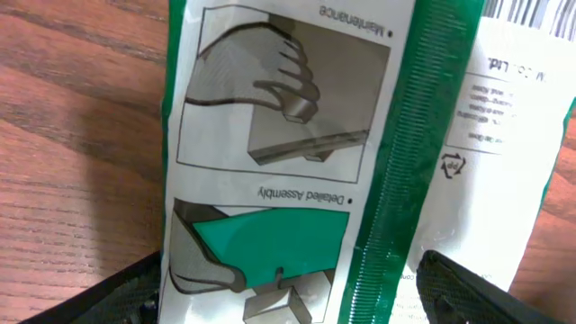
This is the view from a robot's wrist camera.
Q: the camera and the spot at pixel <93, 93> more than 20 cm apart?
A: no
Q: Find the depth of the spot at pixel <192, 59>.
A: 6.9 cm
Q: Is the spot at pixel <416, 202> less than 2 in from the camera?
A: no
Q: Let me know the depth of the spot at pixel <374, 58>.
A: 7.6 cm
